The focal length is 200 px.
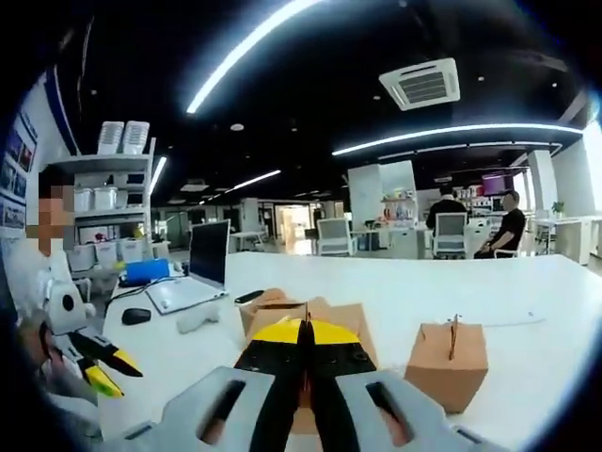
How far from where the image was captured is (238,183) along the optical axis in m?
5.048

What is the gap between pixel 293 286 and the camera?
2.319 feet

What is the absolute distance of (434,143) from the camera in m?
3.518

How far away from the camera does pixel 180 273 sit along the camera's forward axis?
0.937 meters

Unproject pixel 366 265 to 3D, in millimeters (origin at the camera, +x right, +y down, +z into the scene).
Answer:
(298, 186, 929)

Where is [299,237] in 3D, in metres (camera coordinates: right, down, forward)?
(-0.151, 0.273, 5.104)

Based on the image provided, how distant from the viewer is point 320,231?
2.896 meters

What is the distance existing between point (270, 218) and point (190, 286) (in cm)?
456.6

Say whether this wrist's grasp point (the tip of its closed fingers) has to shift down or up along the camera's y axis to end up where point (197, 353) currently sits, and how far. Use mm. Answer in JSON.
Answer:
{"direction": "down", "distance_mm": 189}

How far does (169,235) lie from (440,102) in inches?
257.43

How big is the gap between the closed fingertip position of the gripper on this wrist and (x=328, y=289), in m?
0.546

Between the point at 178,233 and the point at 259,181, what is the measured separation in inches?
108.10

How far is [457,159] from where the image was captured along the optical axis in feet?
13.246

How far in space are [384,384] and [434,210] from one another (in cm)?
270.0

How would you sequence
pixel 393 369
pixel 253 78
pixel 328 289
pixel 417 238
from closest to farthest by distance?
pixel 393 369 < pixel 328 289 < pixel 253 78 < pixel 417 238

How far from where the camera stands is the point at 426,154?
4164 mm

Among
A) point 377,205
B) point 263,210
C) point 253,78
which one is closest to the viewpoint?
point 253,78

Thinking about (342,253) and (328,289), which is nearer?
(328,289)

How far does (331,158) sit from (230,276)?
4.210 meters

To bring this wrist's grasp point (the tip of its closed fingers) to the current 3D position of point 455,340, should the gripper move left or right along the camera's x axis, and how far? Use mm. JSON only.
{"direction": "right", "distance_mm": 161}

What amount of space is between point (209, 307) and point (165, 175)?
5.285m

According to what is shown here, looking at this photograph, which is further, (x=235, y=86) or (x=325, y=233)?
(x=325, y=233)

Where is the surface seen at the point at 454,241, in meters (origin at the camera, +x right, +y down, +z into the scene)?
(1.927, 0.185, 2.027)

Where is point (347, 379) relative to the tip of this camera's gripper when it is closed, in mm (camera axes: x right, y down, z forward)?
(3, -3, -76)

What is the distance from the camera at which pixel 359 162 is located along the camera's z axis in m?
4.914

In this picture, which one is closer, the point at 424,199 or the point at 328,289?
the point at 328,289

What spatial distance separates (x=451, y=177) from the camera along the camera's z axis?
4.389m
